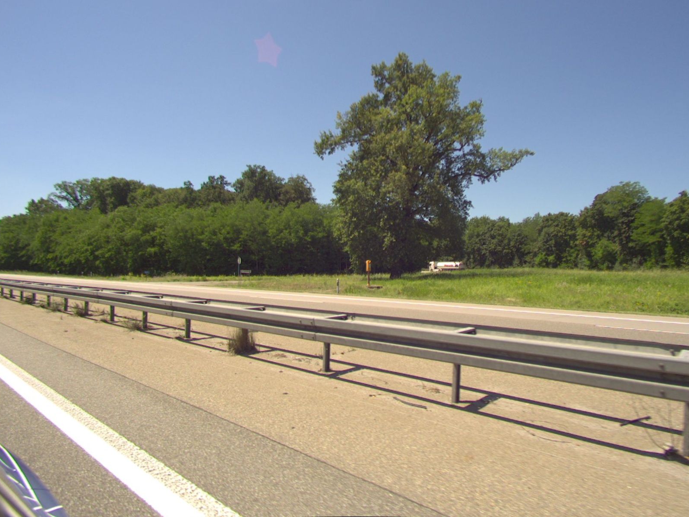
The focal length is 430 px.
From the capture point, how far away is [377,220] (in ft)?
139

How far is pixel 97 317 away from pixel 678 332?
15.7 metres

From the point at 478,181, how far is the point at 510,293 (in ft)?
62.4

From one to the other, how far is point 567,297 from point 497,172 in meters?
20.0

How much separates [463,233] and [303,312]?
102ft

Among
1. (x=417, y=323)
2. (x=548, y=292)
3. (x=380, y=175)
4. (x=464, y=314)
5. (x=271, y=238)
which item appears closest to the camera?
(x=417, y=323)

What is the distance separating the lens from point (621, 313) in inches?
700

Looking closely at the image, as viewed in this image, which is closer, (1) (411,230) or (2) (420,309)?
(2) (420,309)

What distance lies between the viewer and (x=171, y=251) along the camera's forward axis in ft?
263

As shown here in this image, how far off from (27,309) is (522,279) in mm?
30042

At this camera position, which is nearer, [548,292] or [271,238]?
[548,292]

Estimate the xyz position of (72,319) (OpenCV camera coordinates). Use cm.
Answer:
(-741, 162, 1201)

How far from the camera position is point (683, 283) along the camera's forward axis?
2507cm

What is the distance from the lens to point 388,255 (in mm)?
41939

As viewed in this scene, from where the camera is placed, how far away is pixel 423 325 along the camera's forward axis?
1165 centimetres

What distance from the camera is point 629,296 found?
75.8ft

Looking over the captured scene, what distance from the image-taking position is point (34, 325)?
35.3ft

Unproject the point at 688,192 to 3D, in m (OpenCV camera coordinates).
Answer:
(62.99, -11.70, 76.25)

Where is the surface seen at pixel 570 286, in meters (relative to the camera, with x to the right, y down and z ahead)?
(15.14, 1.78, 28.12)

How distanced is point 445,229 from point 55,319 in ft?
113

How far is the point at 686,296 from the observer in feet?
71.8

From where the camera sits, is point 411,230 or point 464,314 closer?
point 464,314

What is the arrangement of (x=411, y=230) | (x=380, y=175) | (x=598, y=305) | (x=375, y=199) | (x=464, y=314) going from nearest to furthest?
(x=464, y=314)
(x=598, y=305)
(x=380, y=175)
(x=411, y=230)
(x=375, y=199)
